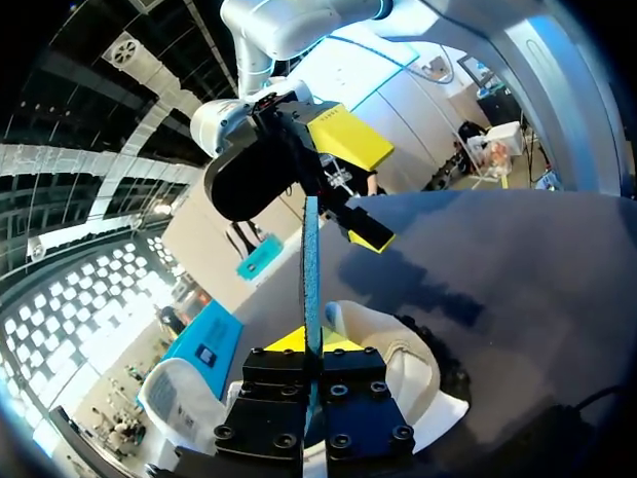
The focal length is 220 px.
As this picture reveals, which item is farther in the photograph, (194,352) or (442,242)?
(194,352)

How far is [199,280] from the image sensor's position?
8.053 ft

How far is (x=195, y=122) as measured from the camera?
10.90 inches

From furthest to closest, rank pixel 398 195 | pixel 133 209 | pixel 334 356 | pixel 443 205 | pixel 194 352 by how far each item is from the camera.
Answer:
pixel 133 209 > pixel 398 195 > pixel 194 352 > pixel 443 205 > pixel 334 356

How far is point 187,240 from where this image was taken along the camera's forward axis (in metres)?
2.294

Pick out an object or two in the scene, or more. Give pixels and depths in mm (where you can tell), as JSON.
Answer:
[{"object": "shoe", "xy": [399, 358], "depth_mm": 93}, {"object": "insole", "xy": [312, 262]}]

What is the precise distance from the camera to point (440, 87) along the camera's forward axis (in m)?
1.887

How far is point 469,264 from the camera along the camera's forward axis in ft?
0.658

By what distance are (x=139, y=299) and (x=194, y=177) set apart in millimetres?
4042

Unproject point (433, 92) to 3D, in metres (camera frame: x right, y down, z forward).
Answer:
(1.374, -1.767, 1.893)

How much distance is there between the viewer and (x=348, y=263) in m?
0.462

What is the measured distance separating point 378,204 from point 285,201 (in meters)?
1.655

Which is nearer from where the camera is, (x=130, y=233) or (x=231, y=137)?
(x=231, y=137)

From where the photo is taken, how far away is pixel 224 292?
2.504m

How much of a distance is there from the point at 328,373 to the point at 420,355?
59 mm

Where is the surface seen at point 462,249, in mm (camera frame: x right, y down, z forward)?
(179, 12, 227)

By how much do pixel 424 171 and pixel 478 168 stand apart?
69.9 centimetres

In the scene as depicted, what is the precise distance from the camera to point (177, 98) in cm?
307.8
